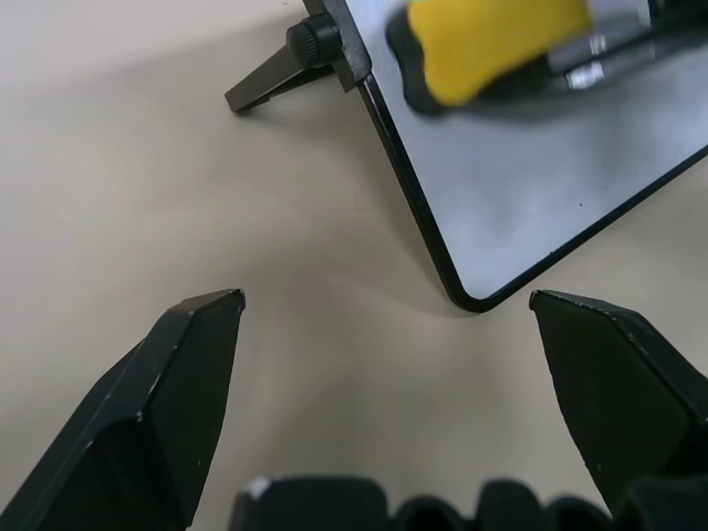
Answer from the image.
Quick one: depth of the spot at pixel (x=563, y=374)?
A: 0.189 metres
B: 0.090 metres
C: 0.395 metres
D: 0.043 metres
B
Determine whether the spot at pixel (x=606, y=418) is located at a distance greater than 0.04 metres from the camera.
A: Yes
B: No
A
Guess how far the spot at pixel (x=448, y=210) is from the lens.
A: 0.283 metres
B: 0.130 metres
B
Depth of the spot at pixel (x=292, y=487) from the viewer?
A: 0.025 metres
B: 0.054 metres
B
Tell me which of the spot at pixel (x=420, y=204) and the spot at pixel (x=563, y=216) sits nearer to the lens.
A: the spot at pixel (x=563, y=216)
B: the spot at pixel (x=420, y=204)
B
What's the camera's distance to the spot at pixel (x=209, y=378)?
A: 0.123 metres
B: 0.050 metres
C: 0.079 metres
D: 0.032 metres
C
